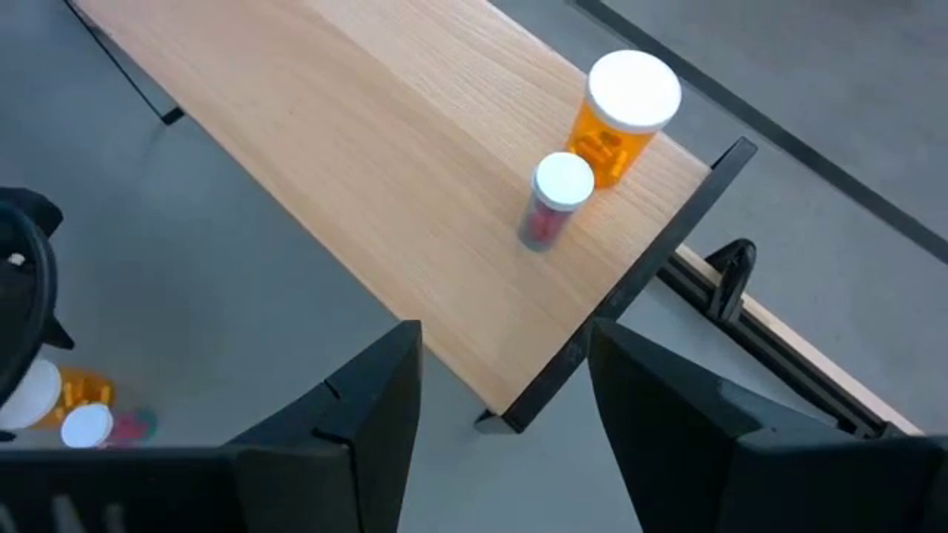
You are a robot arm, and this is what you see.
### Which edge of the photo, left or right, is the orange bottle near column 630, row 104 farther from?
left

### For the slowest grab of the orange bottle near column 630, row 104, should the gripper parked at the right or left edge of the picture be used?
left

